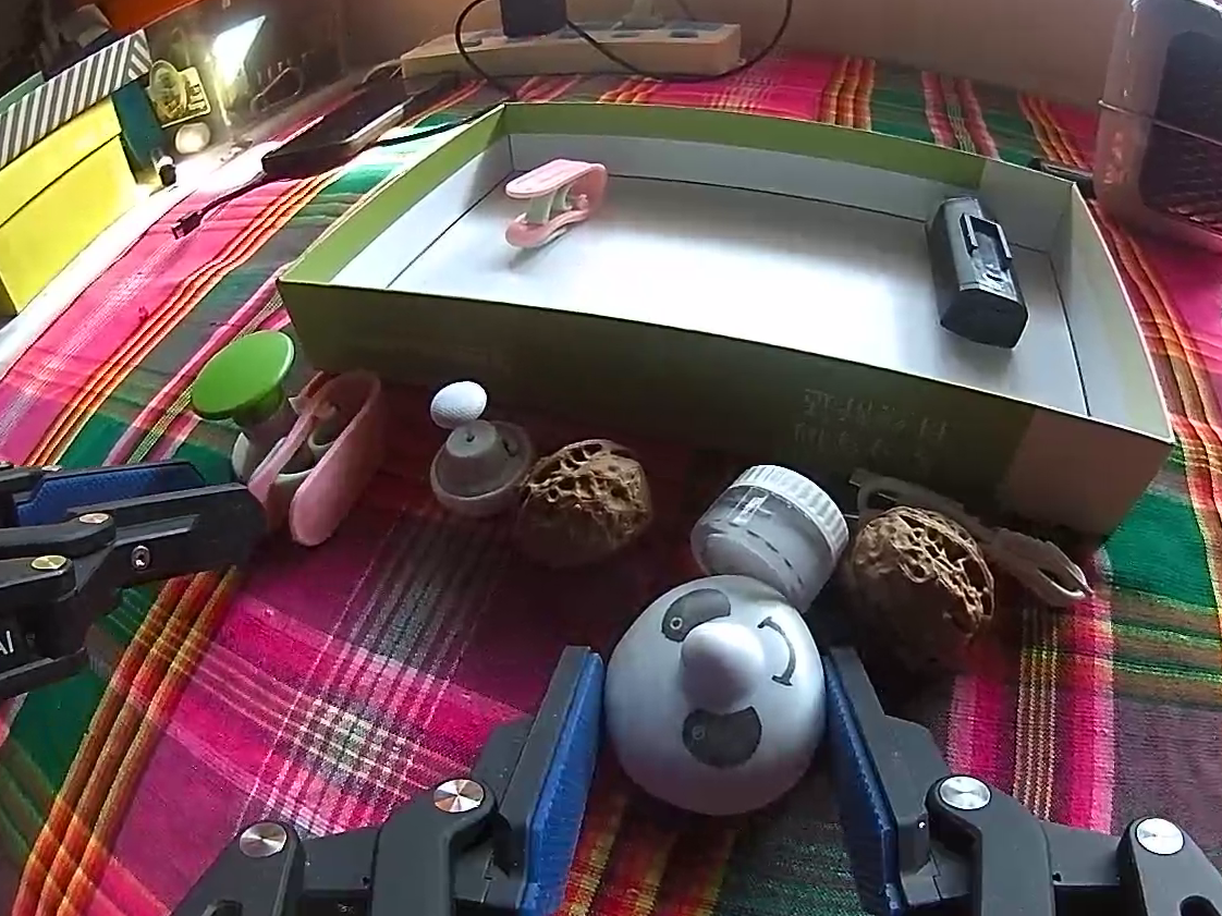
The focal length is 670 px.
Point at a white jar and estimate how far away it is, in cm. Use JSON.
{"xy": [776, 527], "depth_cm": 12.3}
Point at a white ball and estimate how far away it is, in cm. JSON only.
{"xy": [716, 704], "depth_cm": 10.4}
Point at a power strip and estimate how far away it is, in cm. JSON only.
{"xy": [685, 46], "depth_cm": 36.7}
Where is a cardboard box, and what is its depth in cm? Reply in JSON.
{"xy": [746, 301], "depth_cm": 20.6}
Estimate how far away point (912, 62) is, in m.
0.44
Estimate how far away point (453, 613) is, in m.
0.14
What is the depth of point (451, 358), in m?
0.17
